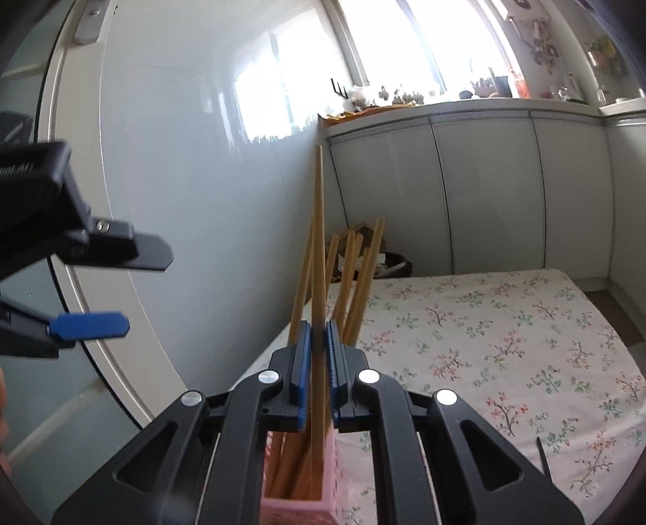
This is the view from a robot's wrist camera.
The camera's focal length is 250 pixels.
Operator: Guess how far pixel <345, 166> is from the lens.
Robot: approximately 89.2 centimeters
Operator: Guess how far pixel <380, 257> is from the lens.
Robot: approximately 66.2 centimeters
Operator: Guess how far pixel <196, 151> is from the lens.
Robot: approximately 39.4 centimeters
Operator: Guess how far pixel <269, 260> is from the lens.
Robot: approximately 57.5 centimeters
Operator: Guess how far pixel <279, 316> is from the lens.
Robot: approximately 59.6 centimeters
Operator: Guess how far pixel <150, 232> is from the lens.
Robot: approximately 32.2 centimeters
